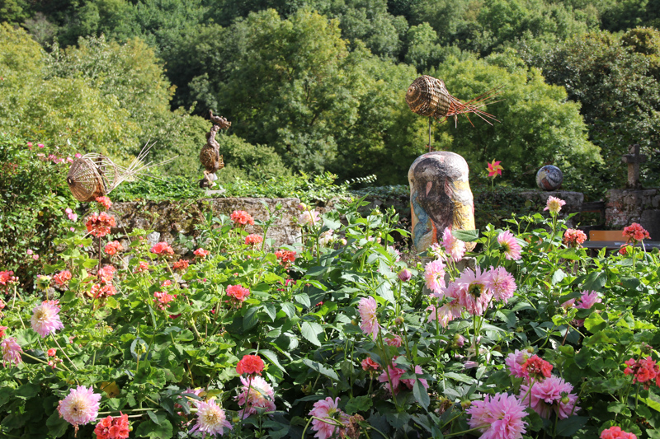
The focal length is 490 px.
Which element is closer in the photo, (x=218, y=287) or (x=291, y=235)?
(x=218, y=287)

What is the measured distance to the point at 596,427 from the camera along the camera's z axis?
4.14ft

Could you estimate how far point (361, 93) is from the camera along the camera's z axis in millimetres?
18062

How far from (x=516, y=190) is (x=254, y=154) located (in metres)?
9.42

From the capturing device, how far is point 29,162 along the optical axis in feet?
17.7

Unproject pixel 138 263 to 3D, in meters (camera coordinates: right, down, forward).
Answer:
(-0.79, 0.18, 2.01)

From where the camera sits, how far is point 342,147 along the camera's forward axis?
707 inches

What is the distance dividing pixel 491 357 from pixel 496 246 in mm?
376

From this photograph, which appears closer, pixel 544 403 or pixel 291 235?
pixel 544 403

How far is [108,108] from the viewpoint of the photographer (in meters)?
11.7

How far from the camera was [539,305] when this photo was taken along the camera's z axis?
1.75 meters

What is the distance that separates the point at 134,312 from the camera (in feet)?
6.07

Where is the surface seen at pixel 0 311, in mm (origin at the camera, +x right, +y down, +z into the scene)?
(-1288, 361, 1905)

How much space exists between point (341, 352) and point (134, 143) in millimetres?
13627

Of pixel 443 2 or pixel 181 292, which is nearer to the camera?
pixel 181 292

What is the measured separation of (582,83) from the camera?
18625 mm

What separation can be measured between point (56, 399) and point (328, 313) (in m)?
0.96

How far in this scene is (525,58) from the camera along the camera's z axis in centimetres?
2012

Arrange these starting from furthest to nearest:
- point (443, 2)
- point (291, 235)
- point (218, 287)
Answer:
point (443, 2)
point (291, 235)
point (218, 287)

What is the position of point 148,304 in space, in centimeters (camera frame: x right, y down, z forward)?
(-62, 29, 168)

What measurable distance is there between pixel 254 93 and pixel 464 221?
16998mm

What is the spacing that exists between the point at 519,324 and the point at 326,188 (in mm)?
5527

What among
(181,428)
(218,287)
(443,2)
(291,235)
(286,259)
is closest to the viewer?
(181,428)
